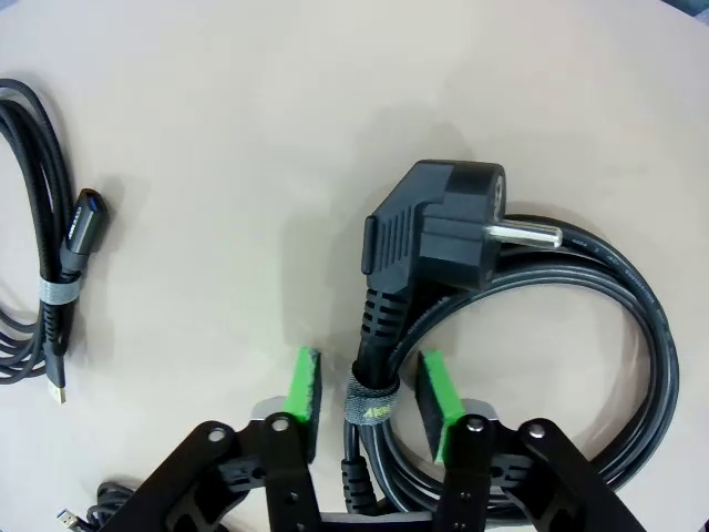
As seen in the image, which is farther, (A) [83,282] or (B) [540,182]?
(A) [83,282]

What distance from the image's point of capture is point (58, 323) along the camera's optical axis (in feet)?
0.48

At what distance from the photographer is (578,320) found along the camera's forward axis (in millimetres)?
138

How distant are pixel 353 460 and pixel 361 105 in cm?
13.7

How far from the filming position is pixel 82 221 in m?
0.13

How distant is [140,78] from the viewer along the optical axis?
12.2 cm

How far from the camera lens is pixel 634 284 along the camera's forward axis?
4.67 inches

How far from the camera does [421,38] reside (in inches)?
4.36

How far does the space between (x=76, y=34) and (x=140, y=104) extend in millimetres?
53

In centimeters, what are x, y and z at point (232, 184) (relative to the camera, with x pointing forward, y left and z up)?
(13.3, 4.3, 3.2)

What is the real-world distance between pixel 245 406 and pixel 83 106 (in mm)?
147

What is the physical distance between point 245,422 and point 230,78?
0.14m

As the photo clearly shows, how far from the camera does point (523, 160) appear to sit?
0.397 feet

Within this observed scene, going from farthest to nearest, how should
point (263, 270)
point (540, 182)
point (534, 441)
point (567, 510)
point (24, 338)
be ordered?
point (24, 338), point (263, 270), point (540, 182), point (534, 441), point (567, 510)

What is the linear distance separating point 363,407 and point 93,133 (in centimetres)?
15.1

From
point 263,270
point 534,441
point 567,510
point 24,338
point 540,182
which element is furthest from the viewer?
point 24,338

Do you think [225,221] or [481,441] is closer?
[481,441]

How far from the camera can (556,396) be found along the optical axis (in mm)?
150

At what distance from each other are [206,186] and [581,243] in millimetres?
132

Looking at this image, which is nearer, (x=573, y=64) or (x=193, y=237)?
(x=573, y=64)

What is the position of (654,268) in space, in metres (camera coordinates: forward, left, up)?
(0.127, -0.118, 0.003)

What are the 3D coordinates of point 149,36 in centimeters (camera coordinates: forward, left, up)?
(11.6, 7.7, 9.0)

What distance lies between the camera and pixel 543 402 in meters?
0.15
